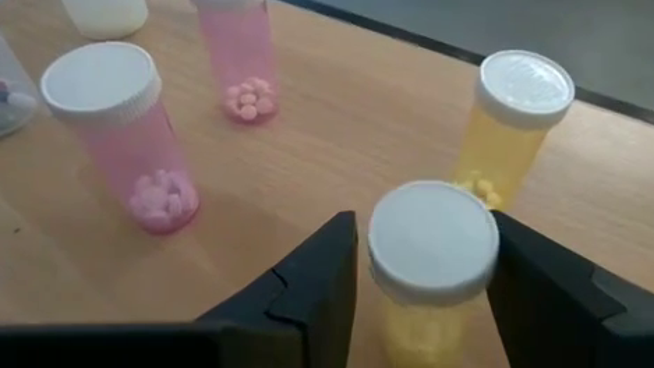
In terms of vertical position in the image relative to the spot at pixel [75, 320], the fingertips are further up.
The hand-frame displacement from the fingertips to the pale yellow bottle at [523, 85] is 27 mm right, 30 mm up and 25 mm forward.
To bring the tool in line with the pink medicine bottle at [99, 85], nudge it left.
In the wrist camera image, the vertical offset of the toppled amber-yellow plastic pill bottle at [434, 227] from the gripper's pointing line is 11 mm up.
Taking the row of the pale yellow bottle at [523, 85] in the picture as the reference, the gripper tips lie below it.
